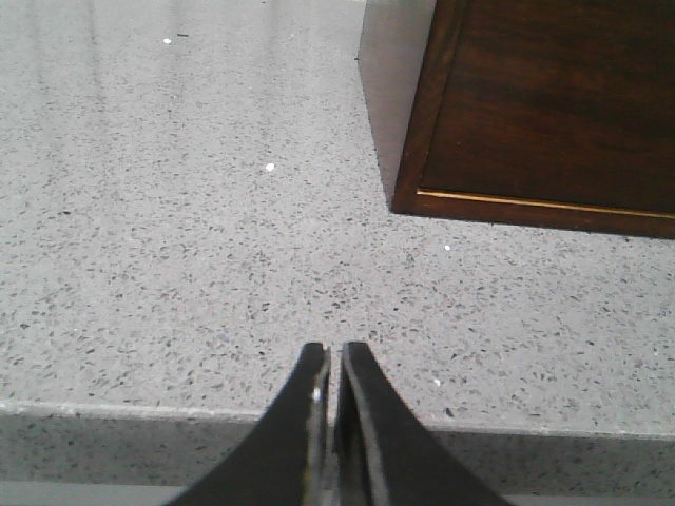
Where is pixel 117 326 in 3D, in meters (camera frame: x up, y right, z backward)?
(-0.033, -0.075, -0.177)

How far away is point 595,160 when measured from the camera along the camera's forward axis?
250 mm

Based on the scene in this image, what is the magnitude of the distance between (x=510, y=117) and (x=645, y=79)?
2.30 inches

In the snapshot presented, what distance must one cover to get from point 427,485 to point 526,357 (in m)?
0.143

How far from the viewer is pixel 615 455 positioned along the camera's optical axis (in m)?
0.171

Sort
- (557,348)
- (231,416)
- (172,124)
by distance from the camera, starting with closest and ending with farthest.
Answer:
(231,416)
(557,348)
(172,124)

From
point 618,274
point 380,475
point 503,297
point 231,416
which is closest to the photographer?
point 380,475

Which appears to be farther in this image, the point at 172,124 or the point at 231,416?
the point at 172,124

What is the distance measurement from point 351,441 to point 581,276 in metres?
0.185

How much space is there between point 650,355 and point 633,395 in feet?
0.086

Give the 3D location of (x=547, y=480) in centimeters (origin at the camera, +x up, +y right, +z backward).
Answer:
(-8.4, 7.1, -17.6)

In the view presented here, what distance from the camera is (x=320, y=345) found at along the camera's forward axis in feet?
0.340

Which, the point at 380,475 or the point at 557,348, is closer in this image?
the point at 380,475

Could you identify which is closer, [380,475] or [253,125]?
[380,475]

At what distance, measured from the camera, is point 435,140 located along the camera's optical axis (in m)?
0.241

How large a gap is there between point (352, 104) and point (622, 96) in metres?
0.195

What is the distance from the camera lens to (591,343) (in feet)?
0.658

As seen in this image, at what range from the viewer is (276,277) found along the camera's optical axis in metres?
0.209

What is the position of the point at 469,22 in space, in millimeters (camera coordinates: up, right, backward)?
(84, 53, -210)

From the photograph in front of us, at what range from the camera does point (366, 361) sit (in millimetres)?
97

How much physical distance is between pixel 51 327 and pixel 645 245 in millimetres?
271

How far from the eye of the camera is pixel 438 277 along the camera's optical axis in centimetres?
22.3

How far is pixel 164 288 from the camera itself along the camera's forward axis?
19.6 cm
